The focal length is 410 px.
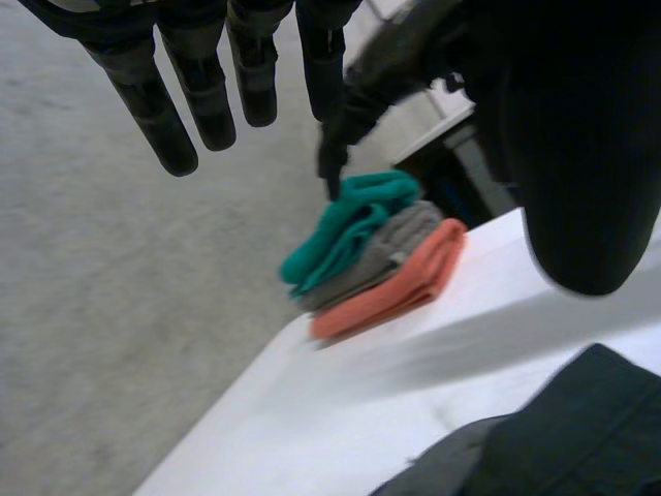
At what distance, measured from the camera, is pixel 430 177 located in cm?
184.5

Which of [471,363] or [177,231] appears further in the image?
[177,231]

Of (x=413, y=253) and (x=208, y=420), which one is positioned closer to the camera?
(x=413, y=253)

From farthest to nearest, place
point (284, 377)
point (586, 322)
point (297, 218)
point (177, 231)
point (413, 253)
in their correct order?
point (297, 218)
point (177, 231)
point (284, 377)
point (413, 253)
point (586, 322)

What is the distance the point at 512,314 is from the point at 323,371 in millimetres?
252

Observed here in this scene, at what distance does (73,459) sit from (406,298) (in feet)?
1.620

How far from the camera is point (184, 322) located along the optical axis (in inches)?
29.03

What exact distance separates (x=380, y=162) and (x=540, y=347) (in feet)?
4.611

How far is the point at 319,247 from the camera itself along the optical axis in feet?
1.726

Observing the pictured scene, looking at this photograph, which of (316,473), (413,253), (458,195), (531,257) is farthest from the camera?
(458,195)

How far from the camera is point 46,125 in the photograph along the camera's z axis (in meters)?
0.703

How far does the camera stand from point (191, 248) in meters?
0.815

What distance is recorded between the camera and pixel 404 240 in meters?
0.513

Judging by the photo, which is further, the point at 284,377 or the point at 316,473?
the point at 284,377

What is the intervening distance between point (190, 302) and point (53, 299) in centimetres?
22.3

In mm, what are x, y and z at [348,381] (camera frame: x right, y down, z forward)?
(19, 143, 444)

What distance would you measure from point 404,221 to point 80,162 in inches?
23.16

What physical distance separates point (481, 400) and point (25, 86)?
86.3cm

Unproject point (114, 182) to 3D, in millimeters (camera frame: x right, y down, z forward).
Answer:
(-405, -129, 751)

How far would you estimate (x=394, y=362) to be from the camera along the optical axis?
0.419m

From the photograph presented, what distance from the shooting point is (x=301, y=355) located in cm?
63.2

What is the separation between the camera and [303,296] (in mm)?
602

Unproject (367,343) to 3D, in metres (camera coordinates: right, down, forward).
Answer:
(0.044, 0.115, 0.506)
